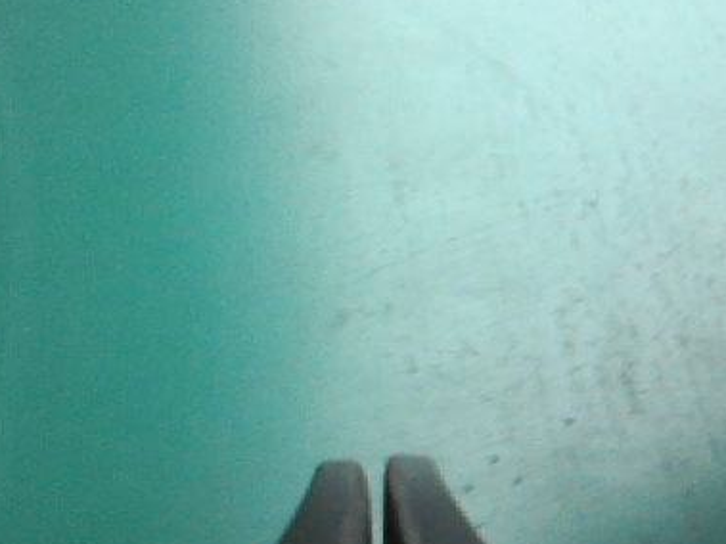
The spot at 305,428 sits 32.4 cm from the camera.
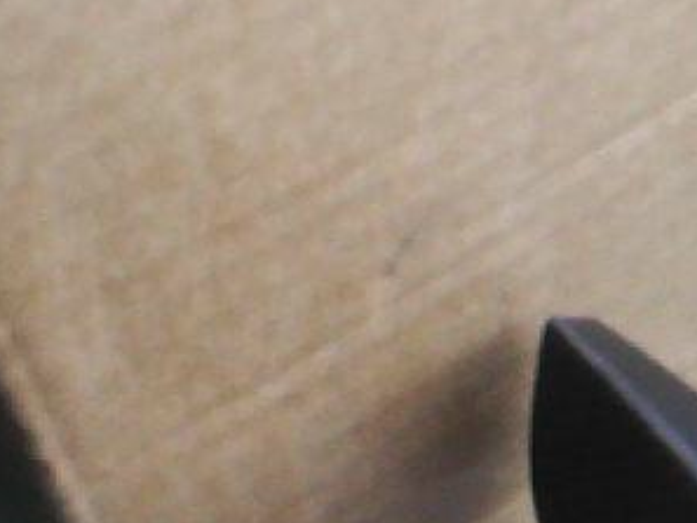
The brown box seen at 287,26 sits 9.9 cm from the camera.
